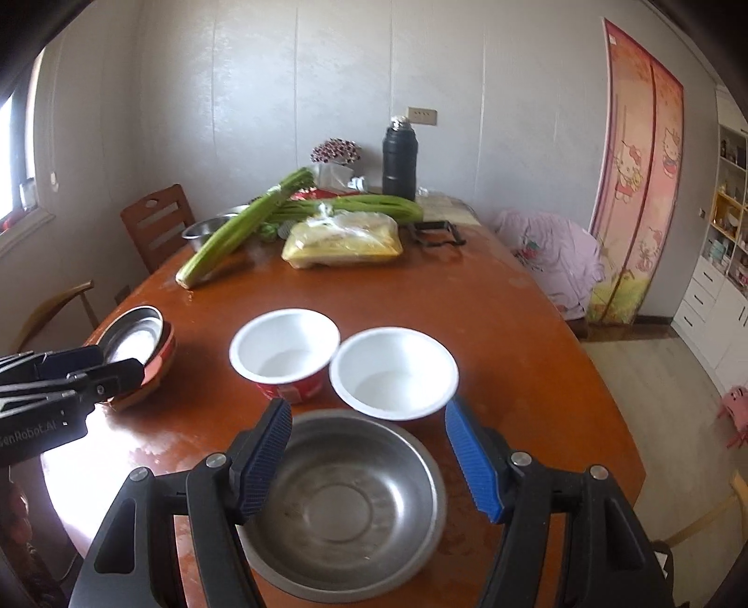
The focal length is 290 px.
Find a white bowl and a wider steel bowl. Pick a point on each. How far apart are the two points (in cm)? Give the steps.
White bowl: at (388, 372), depth ≈ 29.9 cm
Wider steel bowl: at (351, 518), depth ≈ 18.4 cm
Offset in the image plane ≈ 10.4 cm
Depth offset = 29.9 − 18.4 = 11.5 cm
Distance = √(offset in the image plane² + depth offset²) = √(10.4² + 11.5²) = 15.5 cm
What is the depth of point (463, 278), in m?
0.490
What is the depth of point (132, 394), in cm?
22.8
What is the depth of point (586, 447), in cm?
21.6
